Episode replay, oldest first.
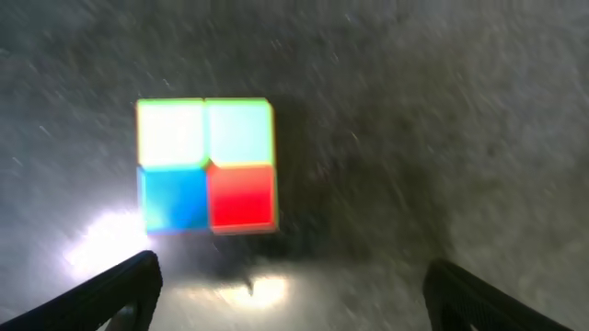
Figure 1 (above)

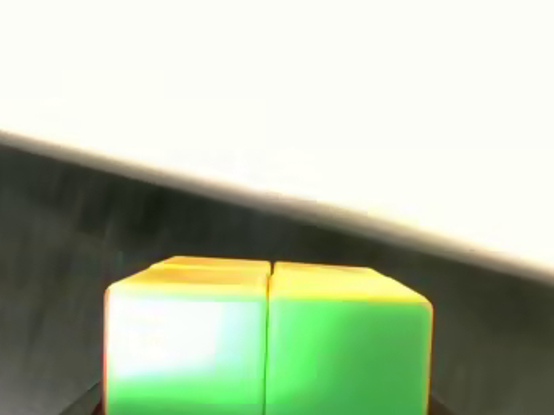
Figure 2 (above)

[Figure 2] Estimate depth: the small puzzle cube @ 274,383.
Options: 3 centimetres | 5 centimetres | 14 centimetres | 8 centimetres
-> 8 centimetres
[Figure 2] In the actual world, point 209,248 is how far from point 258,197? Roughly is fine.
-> 4 centimetres
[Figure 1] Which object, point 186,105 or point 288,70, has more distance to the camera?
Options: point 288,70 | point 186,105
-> point 288,70
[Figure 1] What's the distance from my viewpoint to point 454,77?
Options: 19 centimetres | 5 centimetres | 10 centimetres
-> 19 centimetres
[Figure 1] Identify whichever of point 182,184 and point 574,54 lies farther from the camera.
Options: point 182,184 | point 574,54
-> point 574,54
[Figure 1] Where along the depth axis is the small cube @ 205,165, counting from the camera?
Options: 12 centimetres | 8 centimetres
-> 12 centimetres
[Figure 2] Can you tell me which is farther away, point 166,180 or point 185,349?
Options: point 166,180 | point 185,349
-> point 166,180
